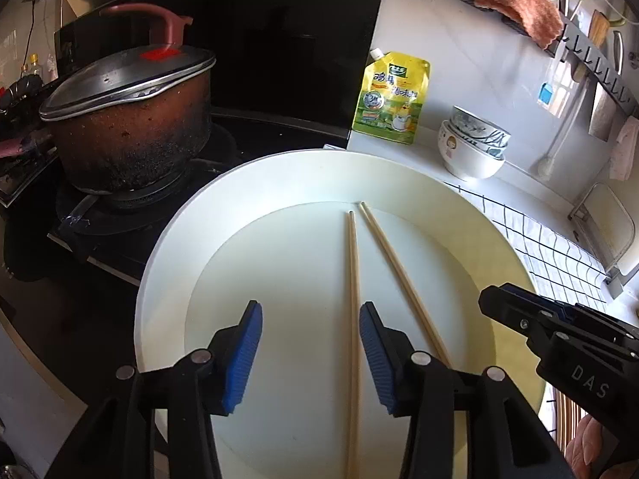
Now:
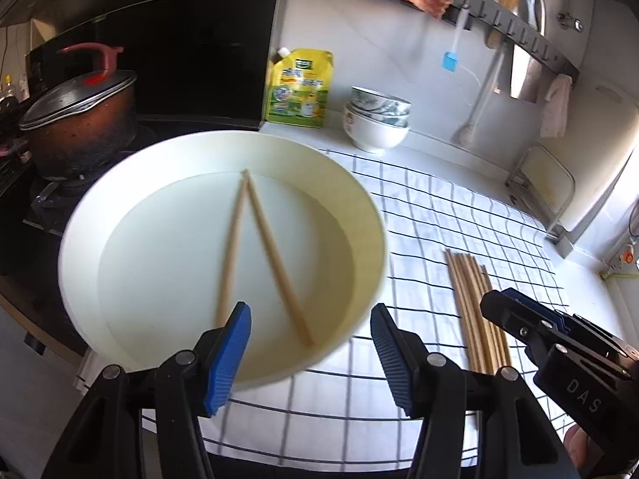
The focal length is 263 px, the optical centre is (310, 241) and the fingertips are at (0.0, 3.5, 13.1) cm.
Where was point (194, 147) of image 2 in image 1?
[305, 168]
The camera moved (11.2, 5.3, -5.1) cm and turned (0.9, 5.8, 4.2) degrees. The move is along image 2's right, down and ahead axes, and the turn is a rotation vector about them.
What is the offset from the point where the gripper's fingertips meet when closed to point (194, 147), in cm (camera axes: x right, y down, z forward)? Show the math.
Match in image 1: (305, 168)
Lens distortion: too large to triangulate
Depth ≈ 28.7 cm
Right of the camera ≈ -14.4 cm
Down from the camera ≈ -11.6 cm
Offset = (right, down, depth) - fingertips = (-14.4, -11.6, 28.7) - (0.0, 3.5, 13.1) = (-14.4, -15.1, 15.6) cm
Between the fingers? no
